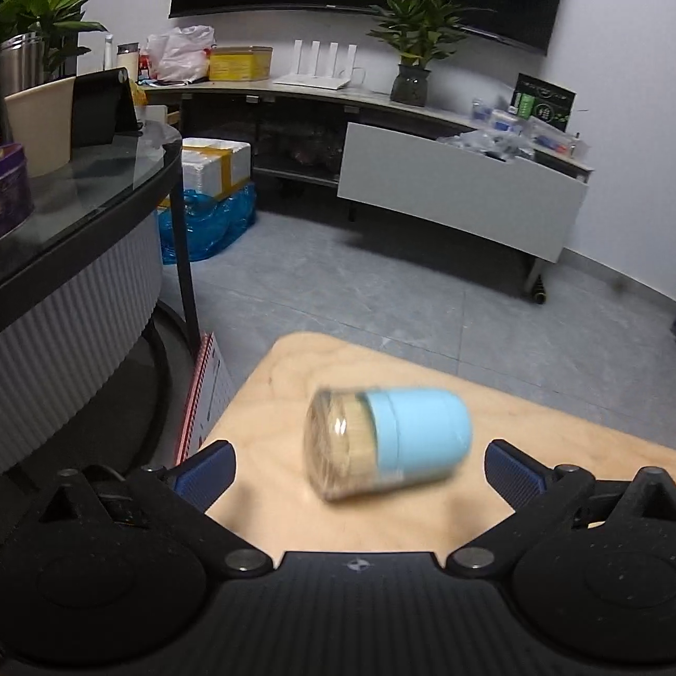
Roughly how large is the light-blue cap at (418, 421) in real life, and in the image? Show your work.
True size ≈ 4.1 cm
Edge pixels: (416, 388), (422, 473)
Apparent size = √((422 − 416)² + (473 − 388)²) = 85 px
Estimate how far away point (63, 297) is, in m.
0.26
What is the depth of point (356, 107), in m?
0.85
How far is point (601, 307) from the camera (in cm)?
115.6
